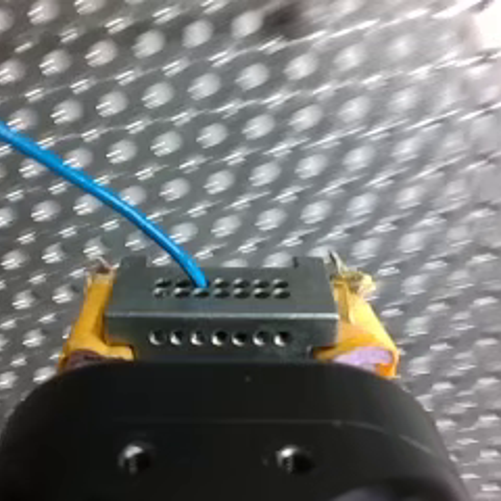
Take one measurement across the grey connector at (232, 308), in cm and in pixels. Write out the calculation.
Physical size ≈ 4.3 cm
Edges: (105, 308), (337, 308)
Size in pixels = 337 − 105 = 232 px
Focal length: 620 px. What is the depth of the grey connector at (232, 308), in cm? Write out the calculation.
Depth = focal length × physical size ÷ size in pixels = 620 × 4.3 ÷ 232 = 11.5 cm
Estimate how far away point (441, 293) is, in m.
0.280
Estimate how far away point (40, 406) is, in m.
0.082
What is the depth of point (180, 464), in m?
0.072
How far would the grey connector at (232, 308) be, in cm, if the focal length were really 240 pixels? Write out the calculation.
Depth = focal length × physical size ÷ size in pixels = 240 × 4.3 ÷ 232 = 4.4 cm
